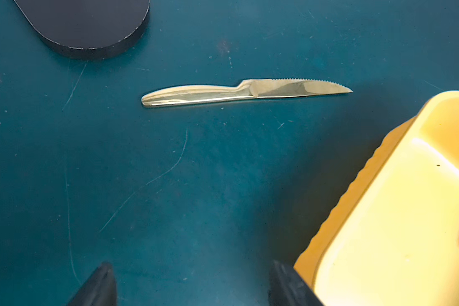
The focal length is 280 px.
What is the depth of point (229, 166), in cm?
25.2
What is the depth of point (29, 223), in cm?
21.5
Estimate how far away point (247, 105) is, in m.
0.28
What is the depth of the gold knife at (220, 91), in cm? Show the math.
True size ~ 20.4 cm
Edges: (142, 97), (338, 83)
Apparent size = sqrt((338 - 142)**2 + (97 - 83)**2) = 196 px
Depth = focal length * true size / apparent size = 280 * 20.4 / 196 = 29.1 cm
